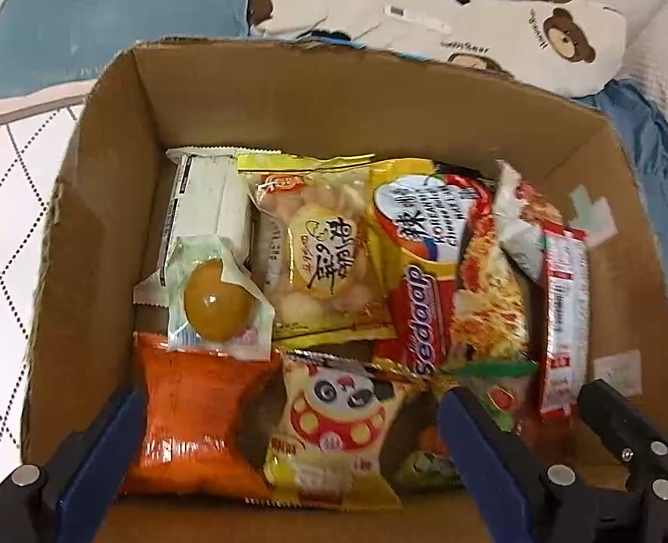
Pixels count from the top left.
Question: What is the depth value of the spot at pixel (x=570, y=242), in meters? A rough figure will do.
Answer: Maybe 0.26 meters.

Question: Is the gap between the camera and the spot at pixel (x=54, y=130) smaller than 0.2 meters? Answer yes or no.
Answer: No.

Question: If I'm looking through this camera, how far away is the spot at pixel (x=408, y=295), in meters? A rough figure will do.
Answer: That's 0.23 meters.

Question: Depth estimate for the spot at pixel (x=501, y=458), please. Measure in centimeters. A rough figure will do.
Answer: Estimated at 8 centimeters.

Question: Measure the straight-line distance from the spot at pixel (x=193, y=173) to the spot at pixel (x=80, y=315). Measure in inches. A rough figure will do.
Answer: It comes to 4 inches.

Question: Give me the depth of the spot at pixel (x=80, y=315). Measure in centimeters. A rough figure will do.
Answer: Maybe 16 centimeters.

